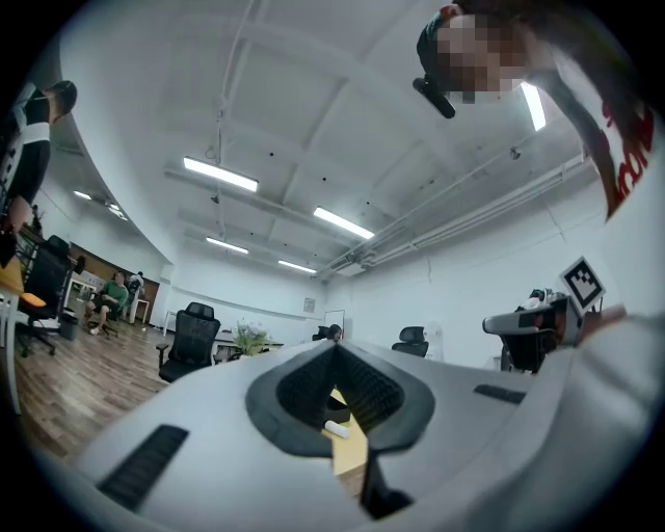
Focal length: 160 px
Query: Would the spot at pixel (x=395, y=195) be farther from the viewpoint than the spot at pixel (x=400, y=166)? Reply YES or NO.
Result: YES
Query: Need the closer of the spot at pixel (x=217, y=245) and the spot at pixel (x=276, y=312) to the camera.
Result: the spot at pixel (x=217, y=245)
Query: Which of these is closer to the viewer: the spot at pixel (x=270, y=261) or the spot at pixel (x=358, y=196)?
Result: the spot at pixel (x=358, y=196)
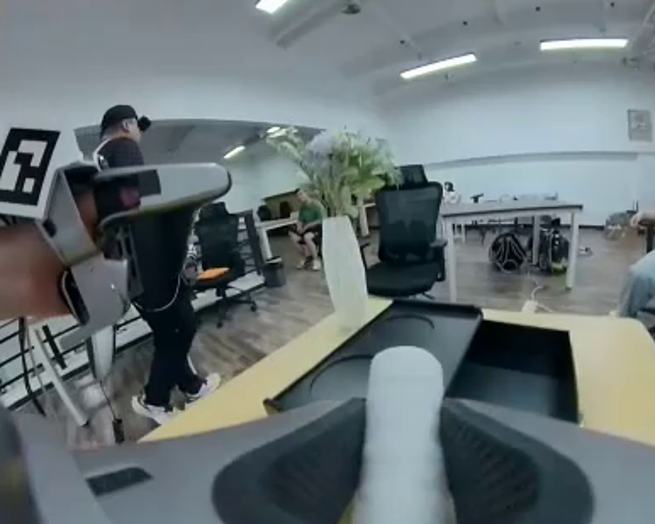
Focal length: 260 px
Query: Would the spot at pixel (x=311, y=297) be farther from the viewpoint than the spot at pixel (x=386, y=194)? Reply YES or NO.
Result: YES
Query: Need the closer of the spot at pixel (x=306, y=183) and the spot at pixel (x=440, y=328) to the camera.
Result: the spot at pixel (x=440, y=328)
Query: Which of these is closer to the viewer: the spot at pixel (x=238, y=414) or the spot at pixel (x=525, y=309)?
Result: the spot at pixel (x=238, y=414)
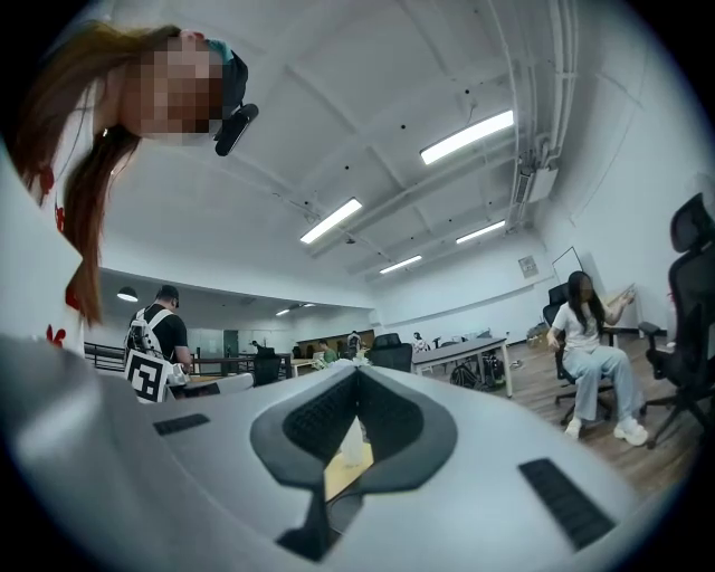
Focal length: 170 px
Query: Would the spot at pixel (x=297, y=145) be farther from the viewpoint than the spot at pixel (x=431, y=373)? Reply YES or NO.
Result: NO
Query: Need the closer of the spot at pixel (x=436, y=356) and the spot at pixel (x=437, y=320) to the camera.
Result: the spot at pixel (x=436, y=356)
Query: Which of these is closer to the viewer: the spot at pixel (x=363, y=294) or the spot at pixel (x=459, y=203)?
Result: the spot at pixel (x=459, y=203)
